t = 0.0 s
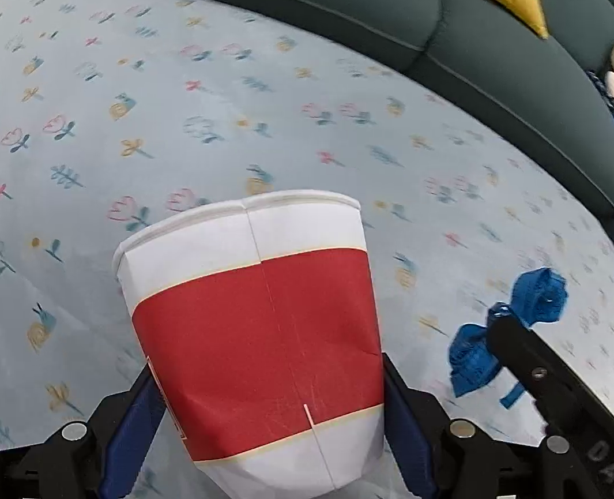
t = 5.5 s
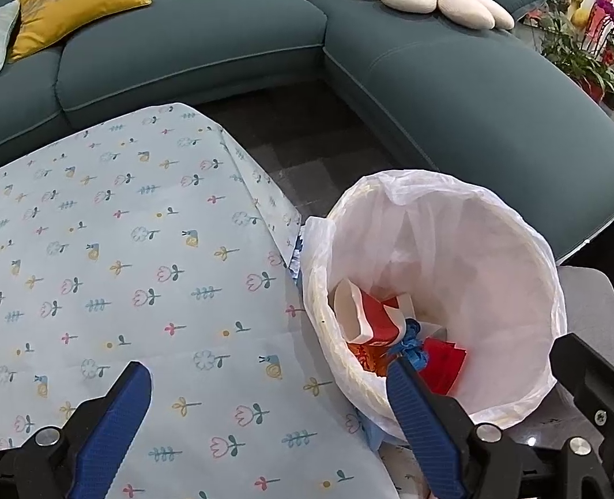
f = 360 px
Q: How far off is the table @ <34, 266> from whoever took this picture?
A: 11 inches
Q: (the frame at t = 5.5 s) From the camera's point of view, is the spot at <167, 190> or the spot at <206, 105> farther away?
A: the spot at <206, 105>
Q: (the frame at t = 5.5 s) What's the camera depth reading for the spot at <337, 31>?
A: 31 inches
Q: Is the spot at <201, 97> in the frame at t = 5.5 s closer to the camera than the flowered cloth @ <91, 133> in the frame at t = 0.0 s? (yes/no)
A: no
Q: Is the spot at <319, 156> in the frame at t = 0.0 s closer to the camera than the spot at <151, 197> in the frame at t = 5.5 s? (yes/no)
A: yes
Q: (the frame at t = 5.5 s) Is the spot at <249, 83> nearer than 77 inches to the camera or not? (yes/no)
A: yes
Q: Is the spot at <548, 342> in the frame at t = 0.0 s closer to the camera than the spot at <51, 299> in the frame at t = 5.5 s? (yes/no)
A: yes
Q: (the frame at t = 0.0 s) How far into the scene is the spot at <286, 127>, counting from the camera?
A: 9 inches
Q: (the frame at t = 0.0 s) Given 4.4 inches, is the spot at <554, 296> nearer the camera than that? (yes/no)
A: no
